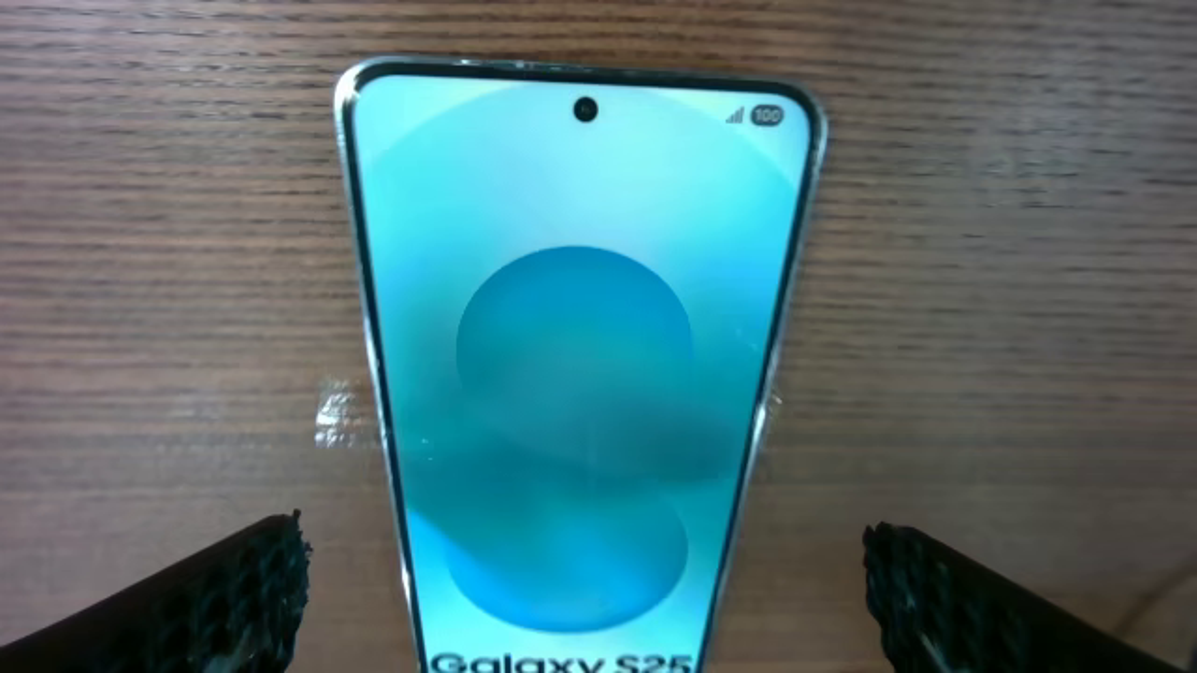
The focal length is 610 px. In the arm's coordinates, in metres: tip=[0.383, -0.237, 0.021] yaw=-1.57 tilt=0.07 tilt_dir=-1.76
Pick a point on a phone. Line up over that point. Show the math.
Phone: pixel (580, 197)
Spot straight below the gripper: (586, 458)
Gap right in the picture ≈ -0.001 m
Gap up in the picture ≈ 0.050 m
Picture right, in the arm's axes = (cos(yaw), sin(yaw)) = (cos(-1.57), sin(-1.57)) = (0.001, -1.000)
Picture up, in the arm's axes = (-sin(yaw), cos(yaw)) = (1.000, 0.001)
Move = gap right × picture right + gap up × picture up = -0.001 × (0.001, -1.000) + 0.050 × (1.000, 0.001) = (0.050, 0.001) m
Goal = tip + move = (0.383, -0.237) + (0.050, 0.001) = (0.433, -0.236) m
Distance to move = √(0.050² + 0.001²) = 0.050 m
Lined up to begin with (within 0.02 m)? 0.050 ≥ 0.02, so no
